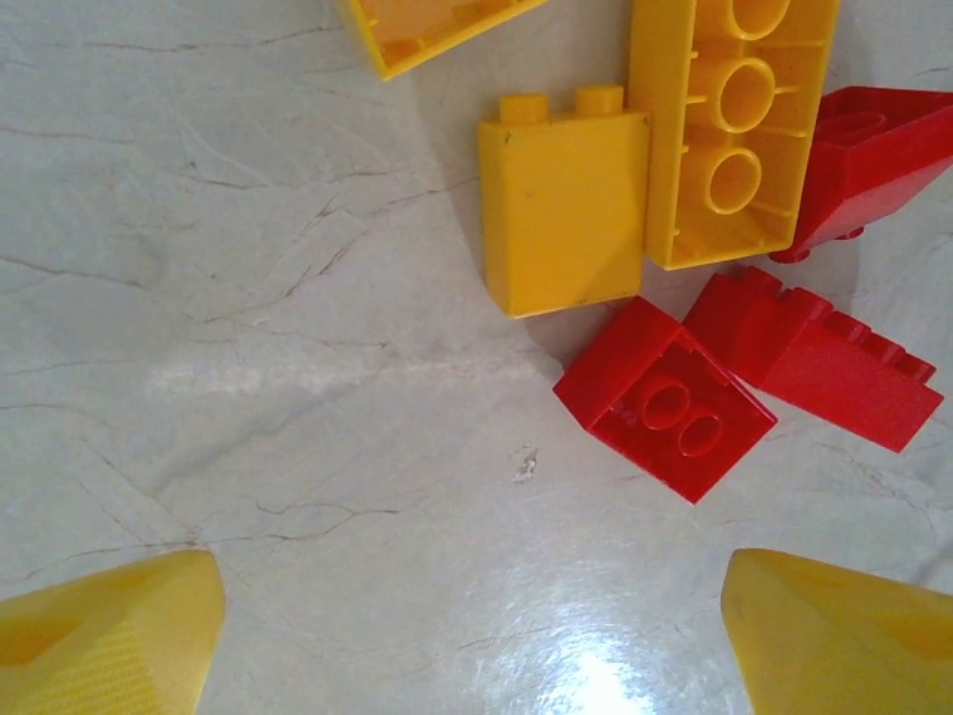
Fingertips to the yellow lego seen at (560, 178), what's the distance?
7.5 centimetres
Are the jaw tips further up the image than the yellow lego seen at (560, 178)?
no
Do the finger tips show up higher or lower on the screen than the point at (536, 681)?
higher
